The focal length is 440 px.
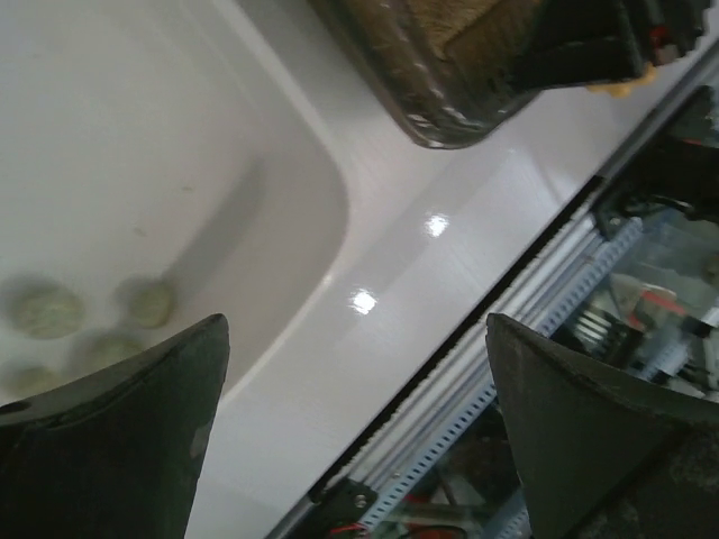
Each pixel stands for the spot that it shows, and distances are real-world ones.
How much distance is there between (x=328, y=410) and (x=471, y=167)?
265mm

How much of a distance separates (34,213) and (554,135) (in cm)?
42.3

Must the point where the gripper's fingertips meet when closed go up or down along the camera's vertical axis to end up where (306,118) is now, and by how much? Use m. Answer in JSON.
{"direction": "up", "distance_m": 0.093}

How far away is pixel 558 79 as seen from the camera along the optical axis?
0.765ft

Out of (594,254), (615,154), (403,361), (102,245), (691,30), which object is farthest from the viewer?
(594,254)

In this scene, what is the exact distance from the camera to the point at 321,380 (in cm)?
40.6

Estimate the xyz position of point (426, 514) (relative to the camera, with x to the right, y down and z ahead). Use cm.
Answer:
(8.9, 34.2, 60.6)

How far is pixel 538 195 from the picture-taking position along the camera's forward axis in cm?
44.6

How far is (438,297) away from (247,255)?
204 millimetres

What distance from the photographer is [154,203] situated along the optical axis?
0.27 metres

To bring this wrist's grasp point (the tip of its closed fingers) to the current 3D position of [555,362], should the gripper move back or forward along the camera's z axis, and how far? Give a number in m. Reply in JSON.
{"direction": "back", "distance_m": 0.051}

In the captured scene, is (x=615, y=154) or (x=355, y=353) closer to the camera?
(x=355, y=353)

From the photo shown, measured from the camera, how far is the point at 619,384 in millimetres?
84

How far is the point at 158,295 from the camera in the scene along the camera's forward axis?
0.29 meters

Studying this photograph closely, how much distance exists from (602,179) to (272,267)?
39.3 centimetres

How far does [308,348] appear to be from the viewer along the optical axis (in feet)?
1.25

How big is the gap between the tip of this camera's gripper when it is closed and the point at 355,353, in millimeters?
270

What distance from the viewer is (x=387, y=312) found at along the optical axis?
41.1 centimetres

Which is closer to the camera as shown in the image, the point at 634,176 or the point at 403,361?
the point at 403,361

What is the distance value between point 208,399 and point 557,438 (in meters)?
0.10

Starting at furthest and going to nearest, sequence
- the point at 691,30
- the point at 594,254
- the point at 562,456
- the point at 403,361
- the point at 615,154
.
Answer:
the point at 594,254
the point at 615,154
the point at 403,361
the point at 691,30
the point at 562,456

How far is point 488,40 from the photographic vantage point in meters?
0.26

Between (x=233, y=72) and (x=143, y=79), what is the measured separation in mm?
53

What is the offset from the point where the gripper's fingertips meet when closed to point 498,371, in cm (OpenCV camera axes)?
(4.5, 1.3, -1.2)

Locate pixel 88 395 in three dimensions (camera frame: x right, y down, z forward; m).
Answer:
(-0.051, 0.023, 0.081)

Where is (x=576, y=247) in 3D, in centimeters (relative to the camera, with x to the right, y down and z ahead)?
(25.4, -2.7, 51.7)

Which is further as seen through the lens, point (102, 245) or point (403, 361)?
point (403, 361)
